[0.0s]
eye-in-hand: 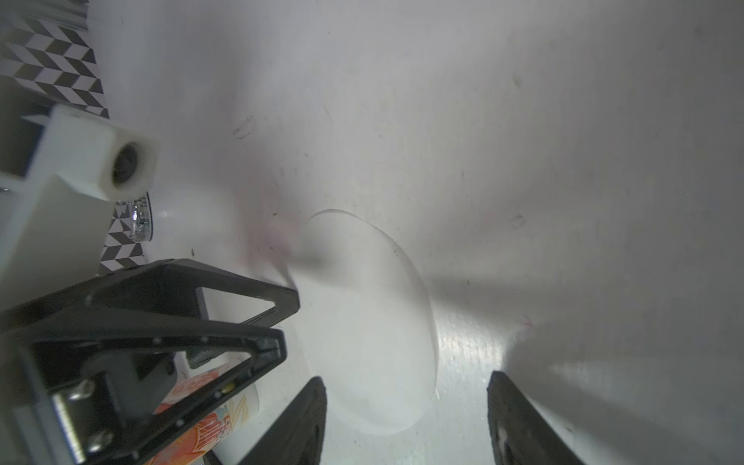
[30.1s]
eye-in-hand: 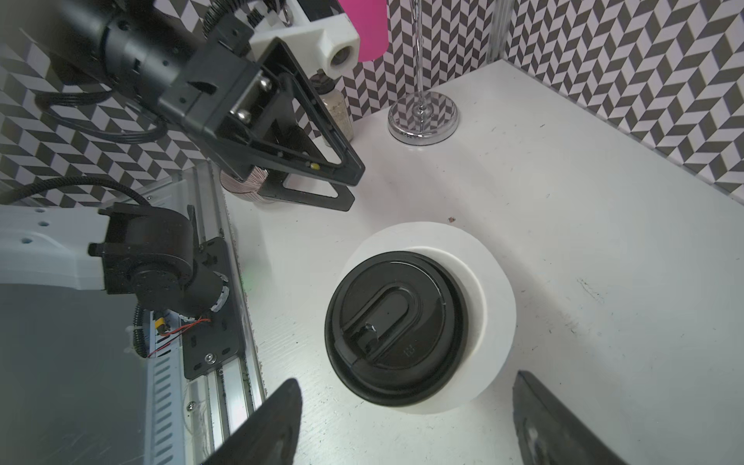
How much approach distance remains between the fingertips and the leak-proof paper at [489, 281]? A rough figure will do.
106mm
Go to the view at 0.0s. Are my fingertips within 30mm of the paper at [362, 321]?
No
